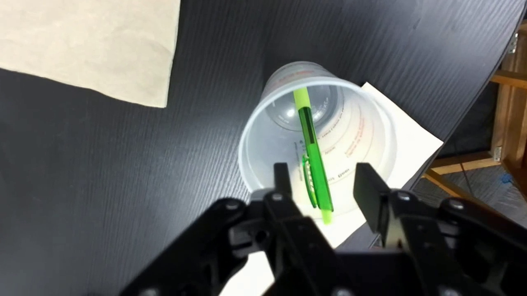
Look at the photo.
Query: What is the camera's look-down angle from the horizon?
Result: 62°
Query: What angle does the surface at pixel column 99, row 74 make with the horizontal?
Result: 5°
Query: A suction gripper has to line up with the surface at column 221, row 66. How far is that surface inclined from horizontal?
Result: 0°
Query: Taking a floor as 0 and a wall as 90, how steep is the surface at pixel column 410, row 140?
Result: 2°
